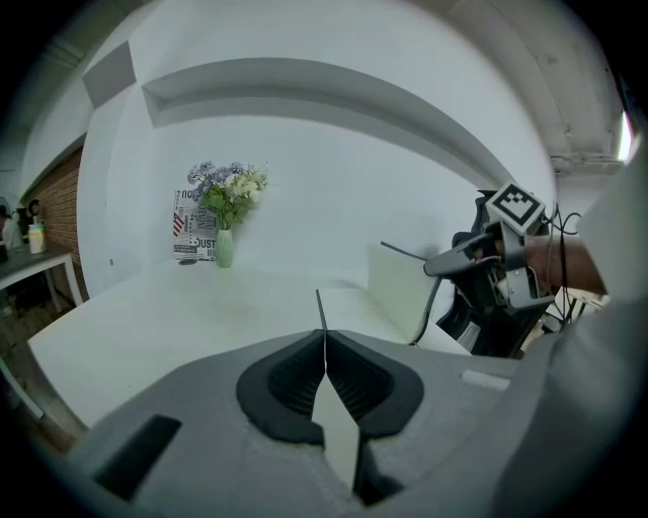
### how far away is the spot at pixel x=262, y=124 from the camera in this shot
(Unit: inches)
17.5 inches

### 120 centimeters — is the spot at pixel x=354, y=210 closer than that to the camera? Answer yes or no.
Yes

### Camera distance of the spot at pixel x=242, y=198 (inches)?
15.7 inches

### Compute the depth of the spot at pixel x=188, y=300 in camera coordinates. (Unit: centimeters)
26.1 centimeters

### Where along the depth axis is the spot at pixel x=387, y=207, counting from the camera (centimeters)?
60.5 centimeters

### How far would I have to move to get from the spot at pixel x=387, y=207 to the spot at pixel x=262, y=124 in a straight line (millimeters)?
597 millimeters

